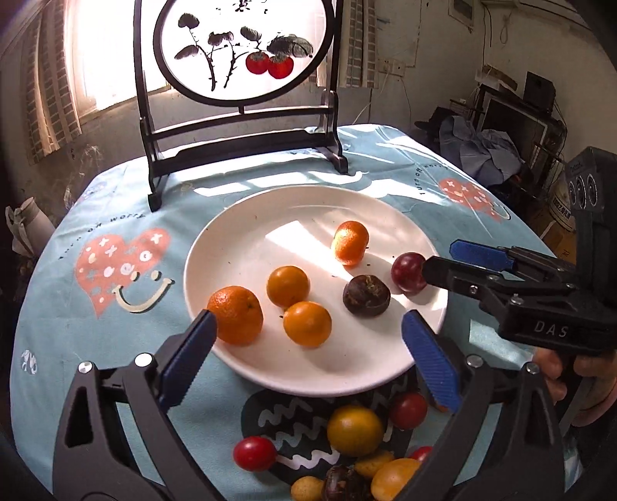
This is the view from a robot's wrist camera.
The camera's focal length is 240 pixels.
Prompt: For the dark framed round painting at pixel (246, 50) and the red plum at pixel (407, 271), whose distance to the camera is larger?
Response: The dark framed round painting

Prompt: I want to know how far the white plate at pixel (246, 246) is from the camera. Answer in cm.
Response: 26.2 cm

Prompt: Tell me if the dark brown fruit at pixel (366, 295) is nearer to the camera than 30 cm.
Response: Yes

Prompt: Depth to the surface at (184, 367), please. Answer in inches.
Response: 2.9 in

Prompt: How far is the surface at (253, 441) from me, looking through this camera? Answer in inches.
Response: 4.5 in

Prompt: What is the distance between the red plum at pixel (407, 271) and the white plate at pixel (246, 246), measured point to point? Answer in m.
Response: 0.172 m

